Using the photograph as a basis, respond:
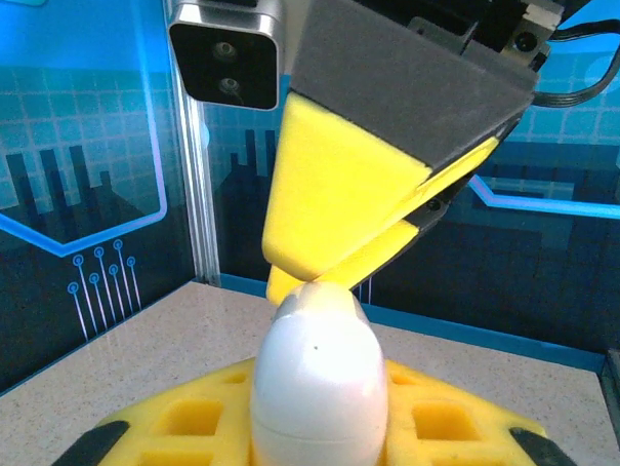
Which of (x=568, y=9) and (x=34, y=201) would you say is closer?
(x=568, y=9)

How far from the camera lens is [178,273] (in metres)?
0.814

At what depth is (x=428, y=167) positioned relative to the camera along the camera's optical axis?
0.265 ft

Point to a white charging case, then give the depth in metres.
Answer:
(317, 372), 0.059 metres

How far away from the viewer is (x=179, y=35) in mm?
149

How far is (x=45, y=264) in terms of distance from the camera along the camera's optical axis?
1.875 feet

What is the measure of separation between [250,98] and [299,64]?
94mm

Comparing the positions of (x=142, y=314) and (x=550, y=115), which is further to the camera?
(x=142, y=314)

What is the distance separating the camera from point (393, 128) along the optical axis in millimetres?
83

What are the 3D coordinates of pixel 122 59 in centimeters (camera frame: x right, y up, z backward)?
(-30.1, 27.9, -63.8)

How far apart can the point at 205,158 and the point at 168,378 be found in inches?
16.64

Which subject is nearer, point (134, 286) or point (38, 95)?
point (38, 95)

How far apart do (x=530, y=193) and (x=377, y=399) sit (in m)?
0.587

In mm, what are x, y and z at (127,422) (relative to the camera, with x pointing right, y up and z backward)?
(-29, -30, -63)

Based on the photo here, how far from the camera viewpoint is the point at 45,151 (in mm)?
553

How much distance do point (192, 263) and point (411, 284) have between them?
0.456 m

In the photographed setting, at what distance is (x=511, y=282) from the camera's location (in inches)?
23.86

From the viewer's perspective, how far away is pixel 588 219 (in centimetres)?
53.5
